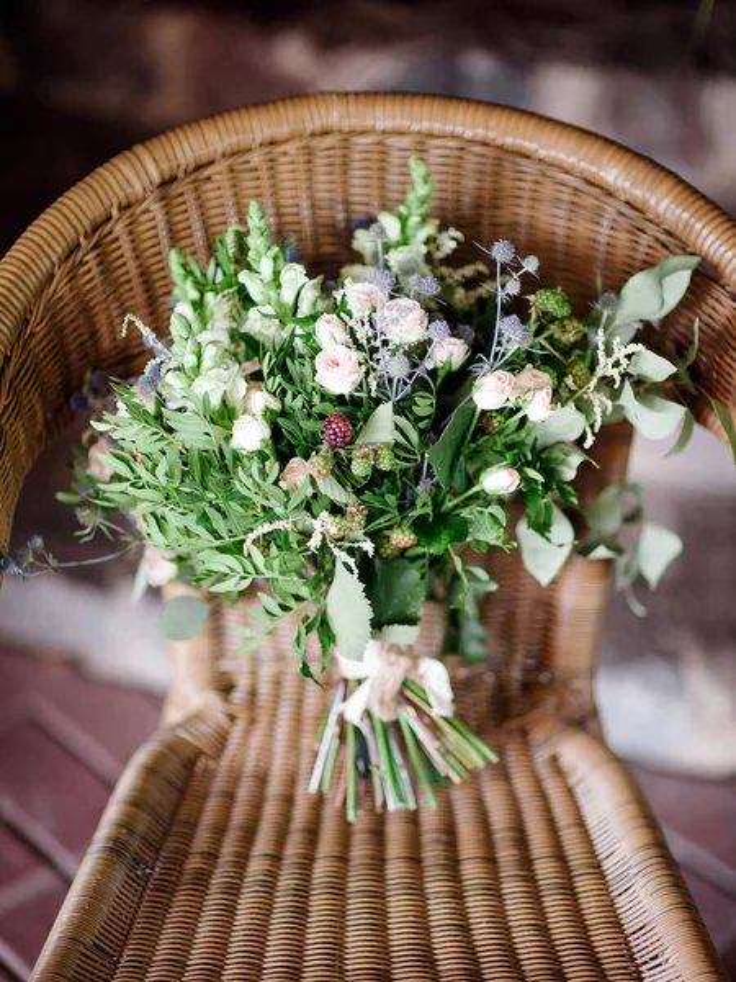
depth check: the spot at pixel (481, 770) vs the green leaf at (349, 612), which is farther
spot at pixel (481, 770)
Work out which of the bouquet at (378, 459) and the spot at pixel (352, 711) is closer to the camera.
bouquet at (378, 459)
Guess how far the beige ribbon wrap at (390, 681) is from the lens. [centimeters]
114.3
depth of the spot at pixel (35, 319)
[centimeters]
108.5
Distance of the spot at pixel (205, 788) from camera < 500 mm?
nope
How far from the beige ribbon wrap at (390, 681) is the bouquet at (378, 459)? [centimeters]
21.3
